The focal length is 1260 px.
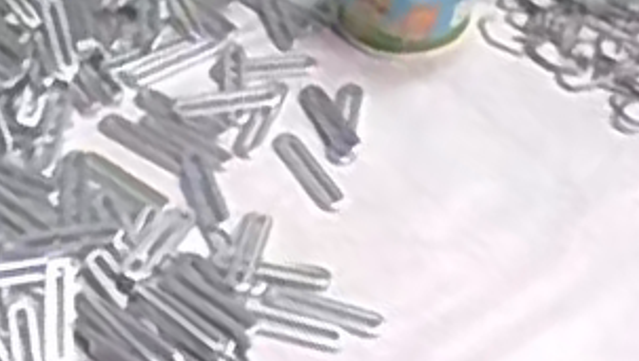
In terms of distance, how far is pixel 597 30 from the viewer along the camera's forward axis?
0.73m

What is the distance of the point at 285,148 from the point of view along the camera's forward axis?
663 millimetres

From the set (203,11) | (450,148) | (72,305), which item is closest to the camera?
(72,305)

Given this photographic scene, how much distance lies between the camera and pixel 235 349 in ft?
1.85

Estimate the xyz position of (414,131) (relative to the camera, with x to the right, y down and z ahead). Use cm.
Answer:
(5.1, -2.6, 67.3)

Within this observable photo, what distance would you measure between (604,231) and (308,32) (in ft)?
0.68

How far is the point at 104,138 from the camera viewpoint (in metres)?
0.67

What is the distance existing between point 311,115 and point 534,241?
0.14 meters

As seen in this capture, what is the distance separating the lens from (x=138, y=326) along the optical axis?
1.865 ft

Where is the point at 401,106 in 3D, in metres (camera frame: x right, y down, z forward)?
(0.045, -0.040, 0.684)

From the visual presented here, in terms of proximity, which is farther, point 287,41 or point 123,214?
point 287,41

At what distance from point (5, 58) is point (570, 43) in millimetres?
318

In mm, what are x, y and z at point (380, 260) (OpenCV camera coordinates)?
(30, 39, 606)

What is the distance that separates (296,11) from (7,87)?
0.573ft

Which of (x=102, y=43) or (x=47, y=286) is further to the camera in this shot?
(x=102, y=43)

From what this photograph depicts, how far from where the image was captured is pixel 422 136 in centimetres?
67.2

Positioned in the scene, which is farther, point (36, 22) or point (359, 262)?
point (36, 22)

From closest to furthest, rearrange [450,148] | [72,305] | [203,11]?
[72,305] < [450,148] < [203,11]

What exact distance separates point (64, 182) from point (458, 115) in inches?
8.42

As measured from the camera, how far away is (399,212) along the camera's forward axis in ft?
2.08

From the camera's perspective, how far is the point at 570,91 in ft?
2.30

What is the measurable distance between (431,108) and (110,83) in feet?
0.58

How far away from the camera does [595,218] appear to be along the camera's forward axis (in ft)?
2.07
